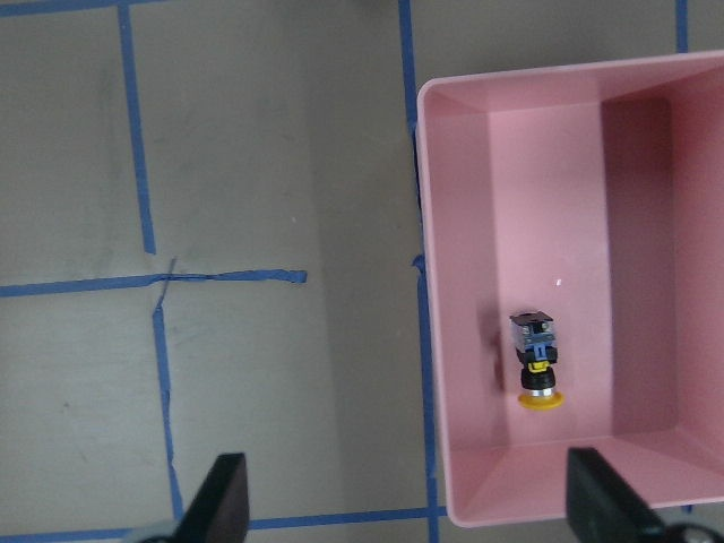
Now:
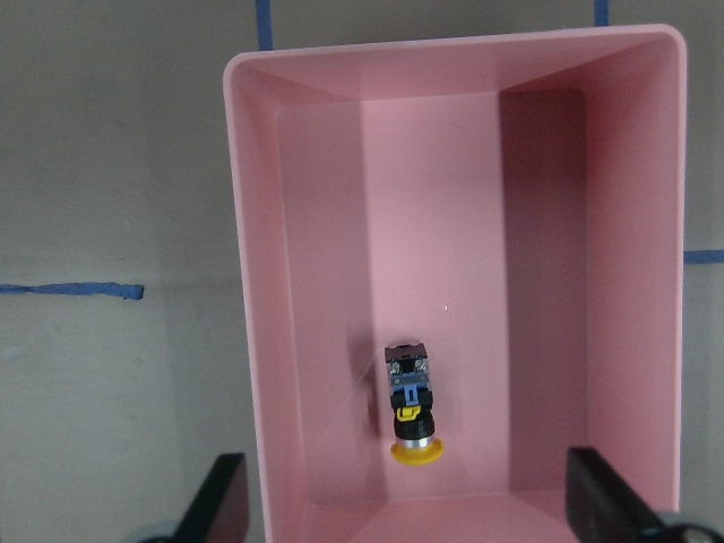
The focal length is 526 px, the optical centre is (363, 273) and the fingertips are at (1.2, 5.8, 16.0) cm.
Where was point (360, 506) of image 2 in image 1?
[489, 451]
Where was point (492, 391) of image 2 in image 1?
[597, 351]
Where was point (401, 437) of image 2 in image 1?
[528, 388]
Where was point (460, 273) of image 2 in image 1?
[570, 253]
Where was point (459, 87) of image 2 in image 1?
[568, 100]
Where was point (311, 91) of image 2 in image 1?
[459, 106]
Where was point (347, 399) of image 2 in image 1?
[477, 361]
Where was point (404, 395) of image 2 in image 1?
[534, 352]
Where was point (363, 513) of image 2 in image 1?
[492, 457]
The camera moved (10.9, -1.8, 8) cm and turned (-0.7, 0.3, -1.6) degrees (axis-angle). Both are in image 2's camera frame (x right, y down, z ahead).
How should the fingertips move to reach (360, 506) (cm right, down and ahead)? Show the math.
In image 1: (489, 451)
Lens distortion: small
Without the rotation = (489, 451) rotated by (0.7, -0.3, 1.6) degrees = (481, 447)
Disparity in x = 481 - 360 = 121 px
Pixels from centre = 481 - 363 = 118 px
Depth = (focal length * move right - pixels from centre * move ahead) / disparity = (526 * 10.9 - 118 * 8) / 121 = (5733.4 - 944) / 121 = 4789.4 / 121 = 39.6 cm
Right of the camera = (x - centre x) * depth / focal length = (360 - 363) * 39.6 / 526 = -0.2 cm
Down from the camera = (y - centre y) * depth / focal length = (506 - 273) * 39.6 / 526 = 17.5 cm
Offset = (right, down, depth) - fingertips = (-0.2, 17.5, 39.6) - (1.2, 5.8, 16.0) = (-1.4, 11.7, 23.6) cm
If I closed now, would that point be between the fingertips? no
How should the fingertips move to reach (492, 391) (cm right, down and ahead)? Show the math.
In image 1: (597, 351)
Lens distortion: small
Without the rotation = (597, 351) rotated by (0.7, -0.3, 1.6) degrees = (591, 351)
Disparity in x = 591 - 492 = 99 px
Pixels from centre = 591 - 363 = 228 px
Depth = (focal length * move right - pixels from centre * move ahead) / disparity = (526 * 10.9 - 228 * 8) / 99 = (5733.4 - 1824) / 99 = 3909.4 / 99 = 39.5 cm
Right of the camera = (x - centre x) * depth / focal length = (492 - 363) * 39.5 / 526 = 9.7 cm
Down from the camera = (y - centre y) * depth / focal length = (391 - 273) * 39.5 / 526 = 8.9 cm
Offset = (right, down, depth) - fingertips = (9.7, 8.9, 39.5) - (1.2, 5.8, 16.0) = (8.5, 3.1, 23.5) cm
If I closed now, would that point be between the fingertips? no
